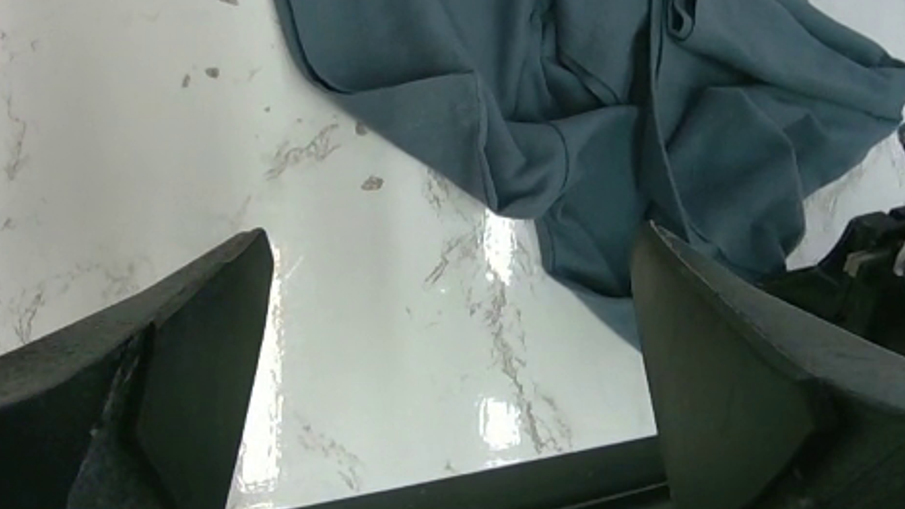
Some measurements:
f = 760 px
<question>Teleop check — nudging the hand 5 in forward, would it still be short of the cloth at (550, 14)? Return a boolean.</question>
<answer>True</answer>
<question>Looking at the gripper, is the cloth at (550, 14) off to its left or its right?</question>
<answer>right</answer>
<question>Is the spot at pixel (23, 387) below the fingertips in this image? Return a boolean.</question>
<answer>True</answer>
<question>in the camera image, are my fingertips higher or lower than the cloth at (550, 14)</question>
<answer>Lower</answer>
